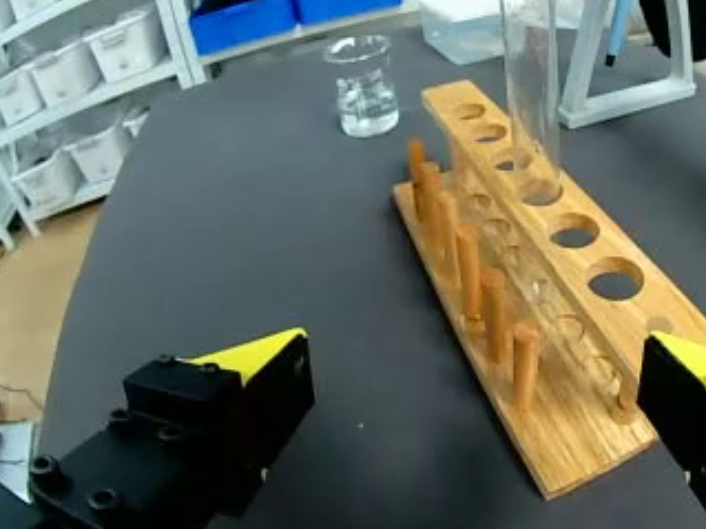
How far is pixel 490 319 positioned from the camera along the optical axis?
0.199 meters

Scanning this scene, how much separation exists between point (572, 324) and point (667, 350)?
0.475 ft

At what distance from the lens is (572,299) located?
0.154 m

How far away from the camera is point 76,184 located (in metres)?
2.013

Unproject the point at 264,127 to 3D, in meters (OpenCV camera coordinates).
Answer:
(-0.105, -0.149, 0.510)

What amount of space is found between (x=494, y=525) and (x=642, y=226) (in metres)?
0.215

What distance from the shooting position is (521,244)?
265mm

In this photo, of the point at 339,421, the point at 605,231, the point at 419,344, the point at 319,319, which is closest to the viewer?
the point at 605,231

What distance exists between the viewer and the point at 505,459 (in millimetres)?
197

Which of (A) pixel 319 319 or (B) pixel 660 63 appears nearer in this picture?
(A) pixel 319 319

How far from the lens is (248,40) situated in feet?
5.407

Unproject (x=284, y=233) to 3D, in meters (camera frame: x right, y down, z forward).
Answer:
(-0.053, -0.022, 0.360)

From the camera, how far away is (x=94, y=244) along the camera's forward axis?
0.416 m

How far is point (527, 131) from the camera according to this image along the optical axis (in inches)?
6.78

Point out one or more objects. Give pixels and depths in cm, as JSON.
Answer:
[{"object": "tube", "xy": [527, 9], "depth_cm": 13.6}]

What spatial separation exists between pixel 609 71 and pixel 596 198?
24.1 centimetres

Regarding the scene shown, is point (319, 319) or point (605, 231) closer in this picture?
point (605, 231)

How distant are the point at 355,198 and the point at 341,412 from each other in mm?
186
